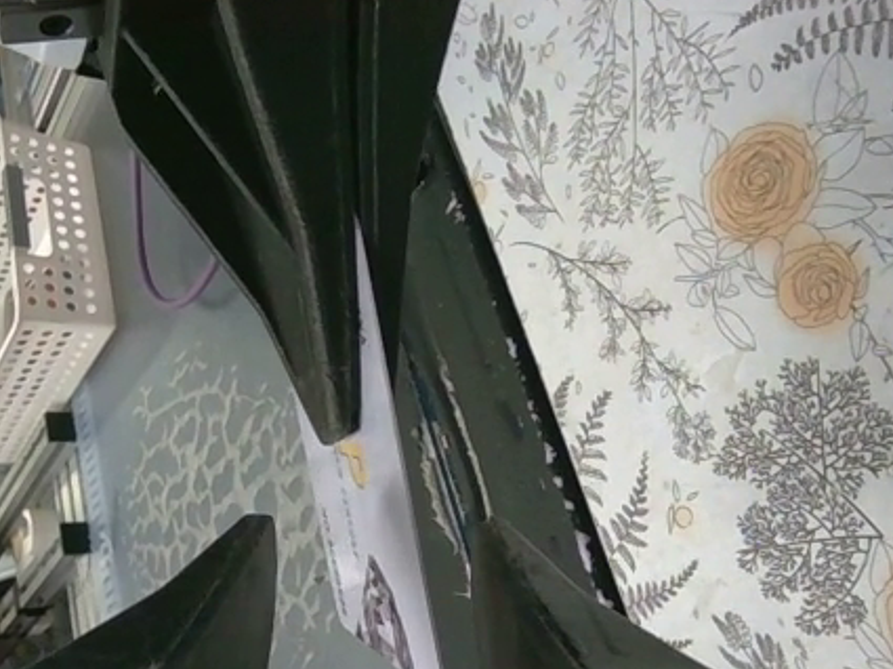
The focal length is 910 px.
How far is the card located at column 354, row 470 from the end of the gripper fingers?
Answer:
2 cm
